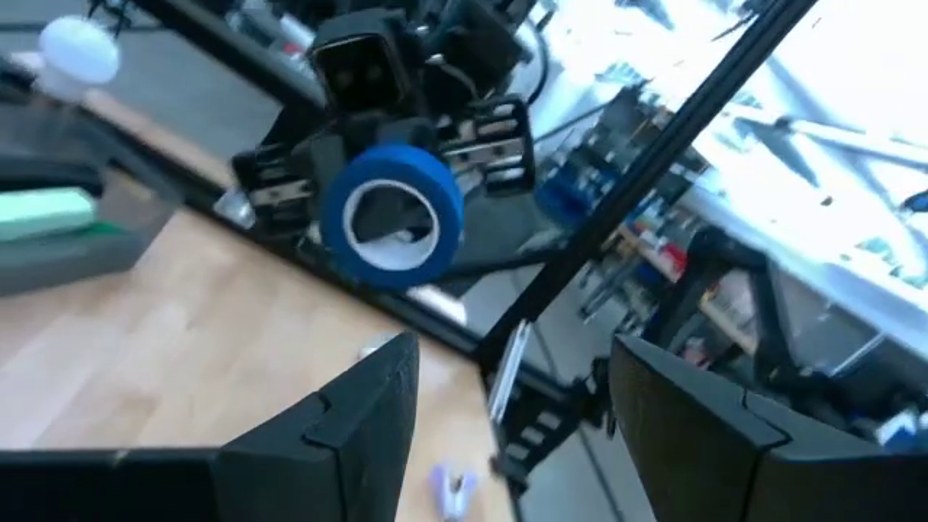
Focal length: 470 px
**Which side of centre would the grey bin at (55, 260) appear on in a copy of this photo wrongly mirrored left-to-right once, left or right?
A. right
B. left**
A

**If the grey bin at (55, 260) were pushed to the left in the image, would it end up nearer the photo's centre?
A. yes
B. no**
B

